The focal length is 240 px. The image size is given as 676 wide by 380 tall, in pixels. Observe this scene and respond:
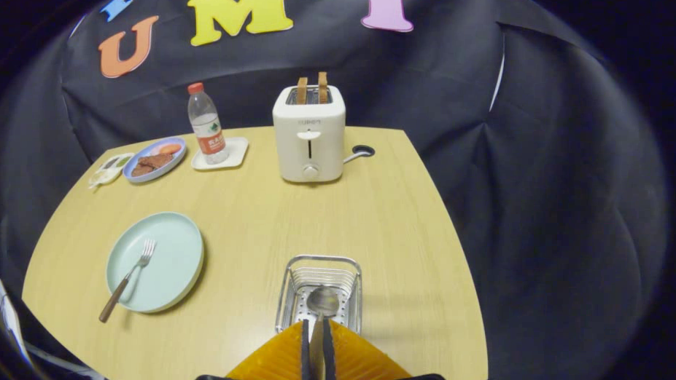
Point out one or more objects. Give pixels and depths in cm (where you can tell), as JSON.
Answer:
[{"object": "pale green plate", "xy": [173, 260], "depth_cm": 29.4}, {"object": "wire cutlery holder", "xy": [344, 276]}, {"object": "toaster", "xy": [308, 133], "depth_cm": 37.9}]

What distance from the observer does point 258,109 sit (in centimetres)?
73.5

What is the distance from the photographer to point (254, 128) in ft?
2.240

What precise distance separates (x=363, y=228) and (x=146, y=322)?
39.9 centimetres

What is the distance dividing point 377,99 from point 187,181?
2.112ft

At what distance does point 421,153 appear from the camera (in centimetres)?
87.3

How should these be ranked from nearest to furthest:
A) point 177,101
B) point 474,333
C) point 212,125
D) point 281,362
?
point 281,362 < point 474,333 < point 212,125 < point 177,101

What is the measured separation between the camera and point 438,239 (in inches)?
14.89

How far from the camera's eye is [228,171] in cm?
49.9

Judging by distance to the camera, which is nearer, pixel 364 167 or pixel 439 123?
pixel 364 167

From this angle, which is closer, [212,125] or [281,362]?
[281,362]

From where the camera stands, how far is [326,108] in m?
0.376

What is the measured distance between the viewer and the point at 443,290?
0.964 ft

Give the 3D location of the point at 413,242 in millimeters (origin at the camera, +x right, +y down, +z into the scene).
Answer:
(127, 96, 370)

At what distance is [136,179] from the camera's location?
431 millimetres

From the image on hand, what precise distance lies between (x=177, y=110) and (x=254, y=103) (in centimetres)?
31.5

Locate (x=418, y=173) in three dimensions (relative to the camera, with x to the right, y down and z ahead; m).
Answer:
(0.186, -0.048, 0.526)

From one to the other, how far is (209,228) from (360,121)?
0.634m
